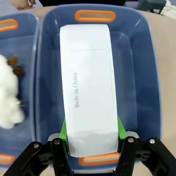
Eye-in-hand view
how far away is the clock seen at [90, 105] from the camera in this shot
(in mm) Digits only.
120
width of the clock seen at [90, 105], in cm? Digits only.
4.7
